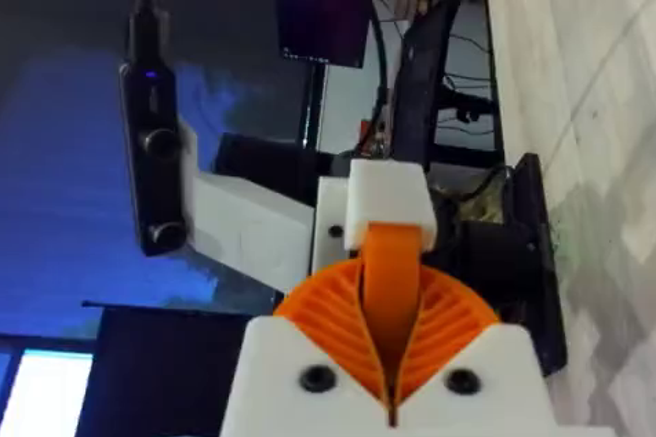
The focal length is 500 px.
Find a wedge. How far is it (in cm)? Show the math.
Location: (392, 262)
Edges: (361, 309), (418, 312)
Apparent span = √((418 − 361)² + (312 − 309)²) = 57 px
Actual span ≈ 1.9 cm
Distance from the camera = focal length × actual span ÷ apparent span = 500 × 1.9 ÷ 57 = 16.7 cm
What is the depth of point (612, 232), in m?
0.339
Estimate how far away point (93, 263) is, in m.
2.377
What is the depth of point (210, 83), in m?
2.608
